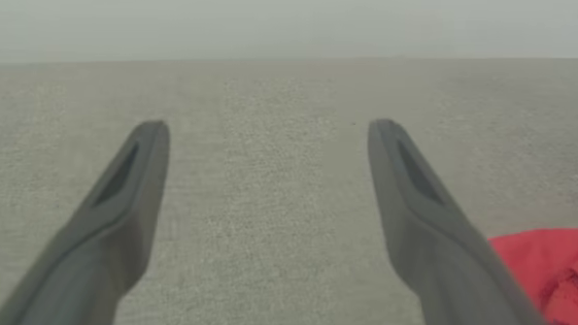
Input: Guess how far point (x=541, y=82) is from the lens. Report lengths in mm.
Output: Around 487 mm.
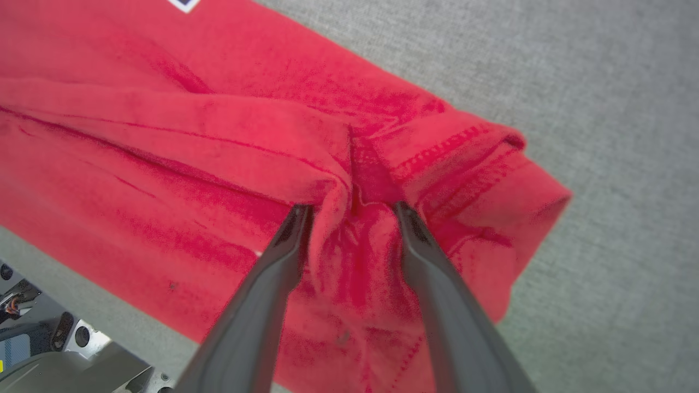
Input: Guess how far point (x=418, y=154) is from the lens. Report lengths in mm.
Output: Around 90 mm.
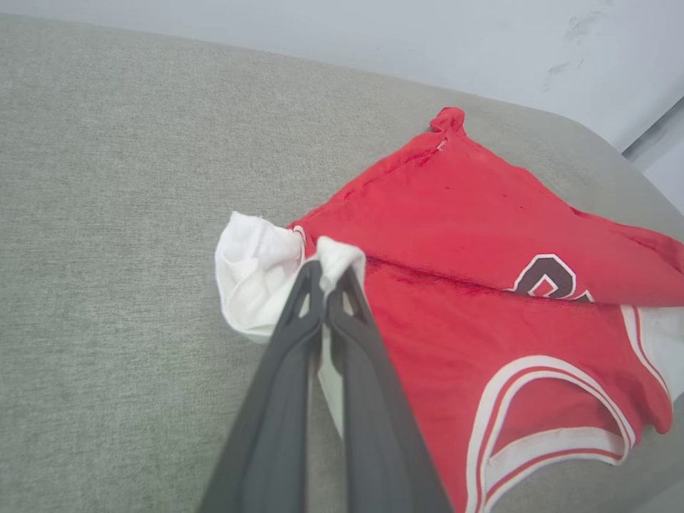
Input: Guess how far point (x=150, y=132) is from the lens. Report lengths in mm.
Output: Around 255 mm.
